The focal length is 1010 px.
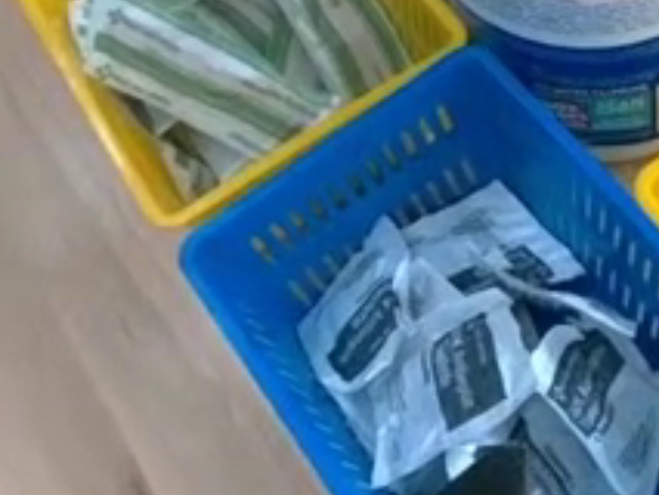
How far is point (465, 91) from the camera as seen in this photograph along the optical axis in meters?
0.319

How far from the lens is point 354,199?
0.330 metres

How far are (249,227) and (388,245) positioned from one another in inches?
1.73

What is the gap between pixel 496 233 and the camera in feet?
1.106

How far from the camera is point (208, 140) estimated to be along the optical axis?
371mm

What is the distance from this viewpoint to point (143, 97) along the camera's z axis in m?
0.361

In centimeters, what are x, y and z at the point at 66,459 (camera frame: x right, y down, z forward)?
(-8.5, 7.2, 35.8)

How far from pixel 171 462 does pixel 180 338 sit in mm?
44

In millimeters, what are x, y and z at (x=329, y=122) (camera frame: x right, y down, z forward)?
(2, -38, 315)

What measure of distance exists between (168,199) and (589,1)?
5.72 inches

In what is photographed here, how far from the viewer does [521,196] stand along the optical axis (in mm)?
338

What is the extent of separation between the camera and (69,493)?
0.352m

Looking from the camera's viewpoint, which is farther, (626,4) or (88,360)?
(88,360)

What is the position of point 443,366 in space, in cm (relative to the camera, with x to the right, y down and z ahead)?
(3.3, 3.4, 28.6)

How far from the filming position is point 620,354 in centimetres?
28.7

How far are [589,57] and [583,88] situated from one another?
0.052 feet

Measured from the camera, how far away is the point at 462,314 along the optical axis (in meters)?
0.292

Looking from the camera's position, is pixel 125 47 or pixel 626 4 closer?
pixel 626 4

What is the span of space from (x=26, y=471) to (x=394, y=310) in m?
0.141

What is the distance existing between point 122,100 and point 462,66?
121 mm
